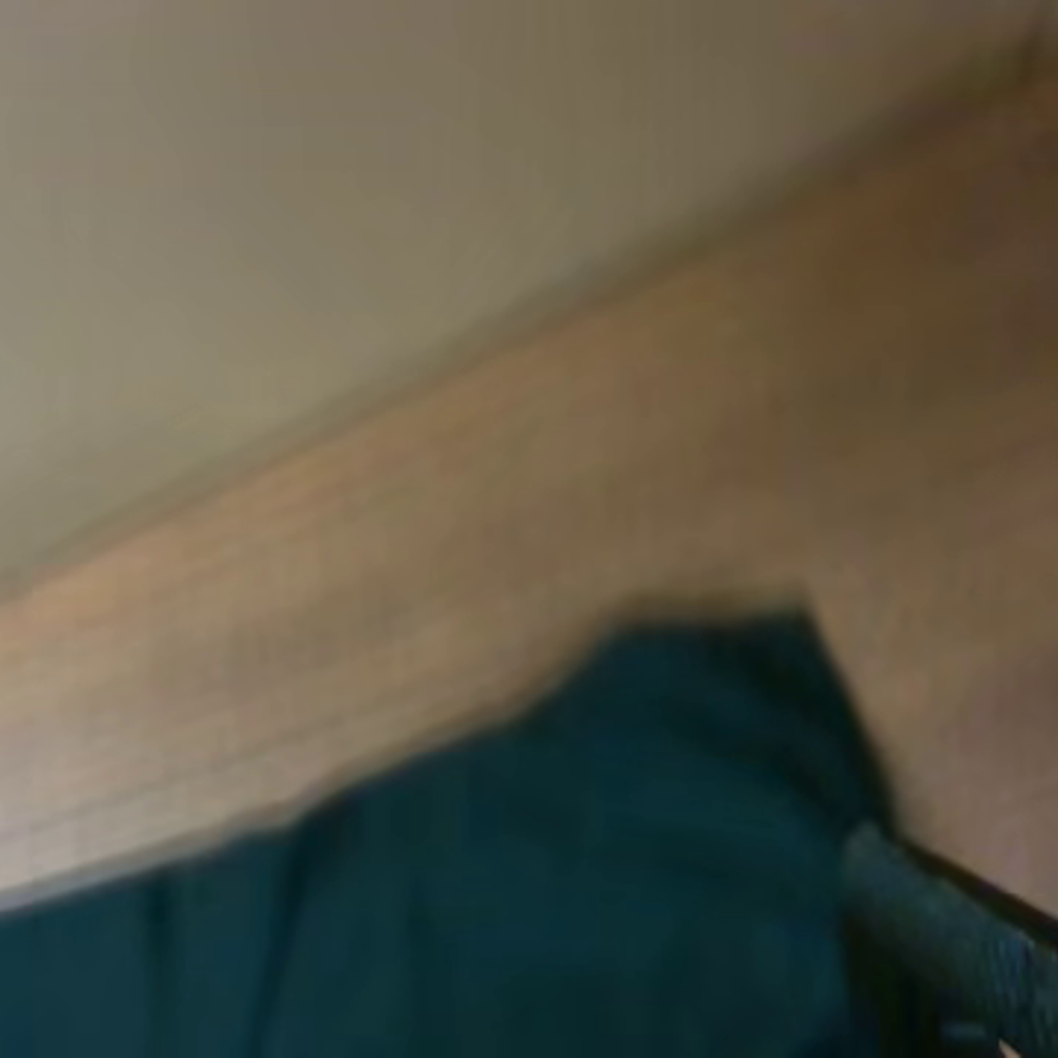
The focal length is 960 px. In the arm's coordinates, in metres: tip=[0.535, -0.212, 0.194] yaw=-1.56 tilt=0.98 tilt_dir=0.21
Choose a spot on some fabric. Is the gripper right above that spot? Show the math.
Fabric: pixel (556, 897)
Where the gripper would land: (602, 998)
Error right in the image ≈ -0.010 m
Error up in the image ≈ 0.026 m
Image right, in the arm's axes = (cos(yaw), sin(yaw)) = (cos(-1.56), sin(-1.56)) = (0.011, -1.000)
Image up, in the arm's axes = (-sin(yaw), cos(yaw)) = (1.000, 0.011)
Move = error right · image right + error up · image up = -0.010 · (0.011, -1.000) + 0.026 · (1.000, 0.011) = (0.026, 0.010) m
Goal = tip + move = (0.535, -0.212) + (0.026, 0.010) = (0.561, -0.202) m
Length of the move = √(0.026² + 0.010²) = 0.028 m
Lined up (within 0.02 m)? 0.028 ≥ 0.02, so no
